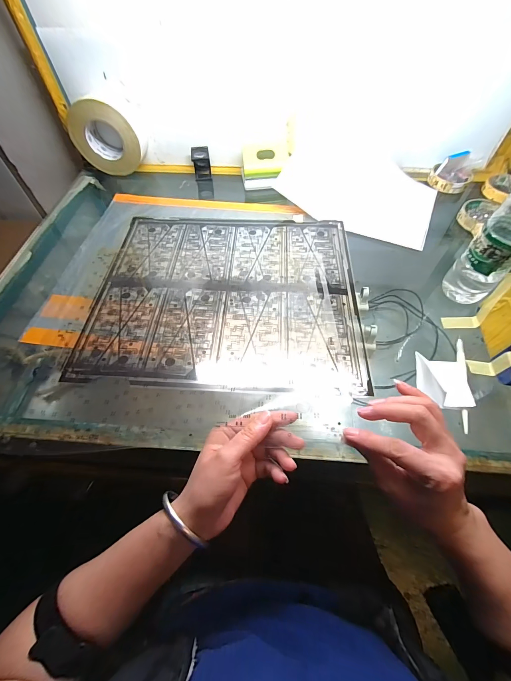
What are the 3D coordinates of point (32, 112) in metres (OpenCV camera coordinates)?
(-0.532, -0.542, 0.681)

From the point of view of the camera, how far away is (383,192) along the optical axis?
0.632 m

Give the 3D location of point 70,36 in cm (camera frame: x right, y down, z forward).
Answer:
(-35.3, -58.0, 54.6)

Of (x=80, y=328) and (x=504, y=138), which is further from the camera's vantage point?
(x=504, y=138)

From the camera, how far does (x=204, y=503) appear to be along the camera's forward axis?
243mm

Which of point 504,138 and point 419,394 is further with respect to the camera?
point 504,138

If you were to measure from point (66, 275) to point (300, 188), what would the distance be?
50.9cm

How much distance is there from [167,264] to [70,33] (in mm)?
494

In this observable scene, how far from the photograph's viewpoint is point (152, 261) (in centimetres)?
50.8

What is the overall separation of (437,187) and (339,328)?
47.0 centimetres

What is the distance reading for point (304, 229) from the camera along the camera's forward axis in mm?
553

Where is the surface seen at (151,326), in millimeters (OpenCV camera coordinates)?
(-156, -21, 431)

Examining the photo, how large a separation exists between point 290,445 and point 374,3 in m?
0.850

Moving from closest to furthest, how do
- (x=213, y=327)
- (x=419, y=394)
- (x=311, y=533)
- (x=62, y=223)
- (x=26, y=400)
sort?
(x=419, y=394), (x=213, y=327), (x=311, y=533), (x=26, y=400), (x=62, y=223)

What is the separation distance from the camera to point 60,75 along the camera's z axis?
1.870 feet

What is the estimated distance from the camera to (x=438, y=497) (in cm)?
23.1

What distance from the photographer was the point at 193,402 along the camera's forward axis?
33.1 centimetres

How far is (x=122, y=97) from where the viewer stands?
1.920 ft

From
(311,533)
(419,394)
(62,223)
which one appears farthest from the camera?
(62,223)

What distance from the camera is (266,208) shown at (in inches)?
23.29

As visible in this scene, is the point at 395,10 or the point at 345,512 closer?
the point at 345,512

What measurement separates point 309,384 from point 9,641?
35.9cm

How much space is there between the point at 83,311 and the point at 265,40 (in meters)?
0.692
